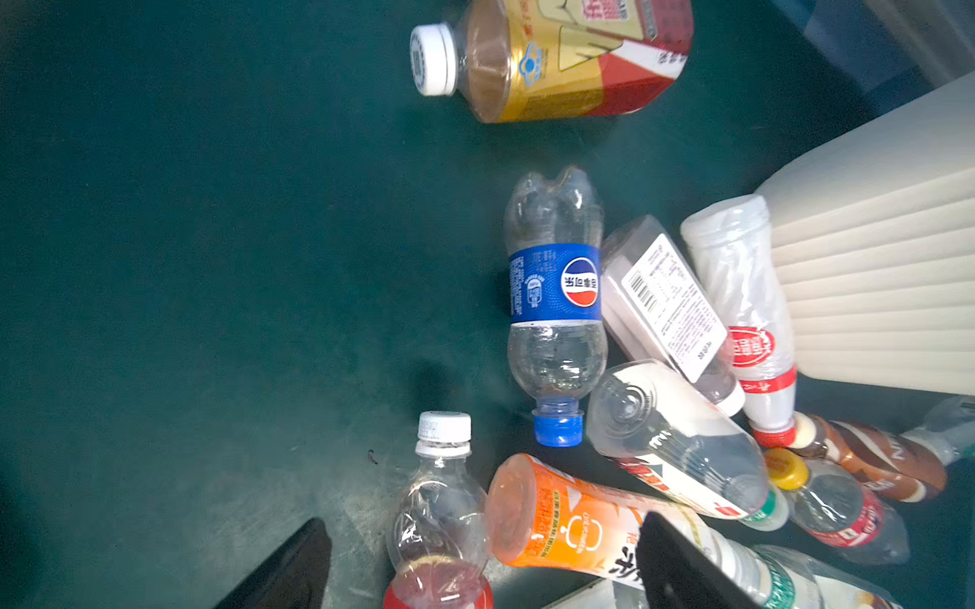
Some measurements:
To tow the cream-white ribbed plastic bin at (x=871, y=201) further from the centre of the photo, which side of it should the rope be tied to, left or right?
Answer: right
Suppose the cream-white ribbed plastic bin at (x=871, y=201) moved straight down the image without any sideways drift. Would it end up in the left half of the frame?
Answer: no
